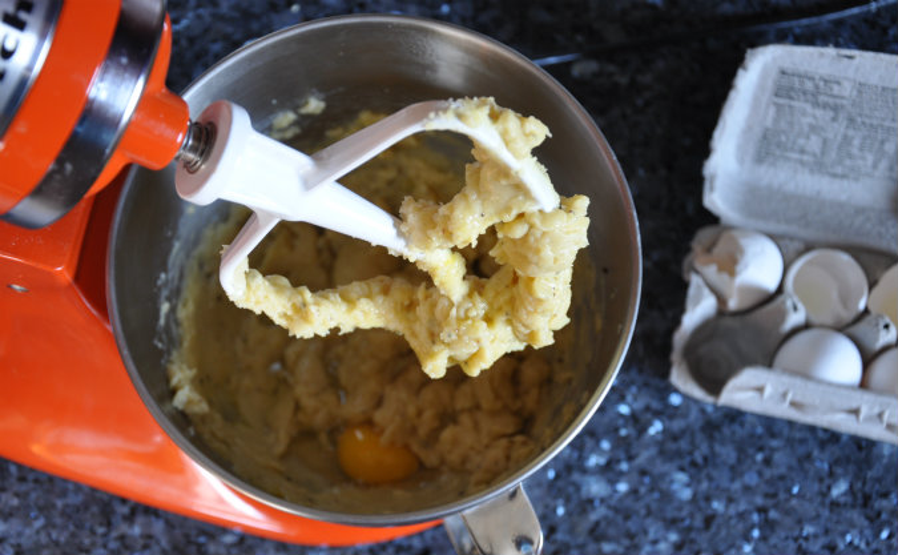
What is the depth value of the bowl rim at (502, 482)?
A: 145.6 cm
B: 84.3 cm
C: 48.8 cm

C

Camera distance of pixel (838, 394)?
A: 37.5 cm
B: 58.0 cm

B

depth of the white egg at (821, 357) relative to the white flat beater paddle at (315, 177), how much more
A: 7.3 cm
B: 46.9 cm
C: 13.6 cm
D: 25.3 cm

C

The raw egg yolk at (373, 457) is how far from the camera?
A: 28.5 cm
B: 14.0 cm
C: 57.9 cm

C

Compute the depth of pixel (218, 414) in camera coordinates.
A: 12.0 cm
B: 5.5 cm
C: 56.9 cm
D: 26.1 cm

C

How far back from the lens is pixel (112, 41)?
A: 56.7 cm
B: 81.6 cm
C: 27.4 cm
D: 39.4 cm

D

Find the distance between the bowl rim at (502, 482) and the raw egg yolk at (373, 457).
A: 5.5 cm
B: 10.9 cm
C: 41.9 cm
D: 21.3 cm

B

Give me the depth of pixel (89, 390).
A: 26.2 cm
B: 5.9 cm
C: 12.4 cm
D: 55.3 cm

D

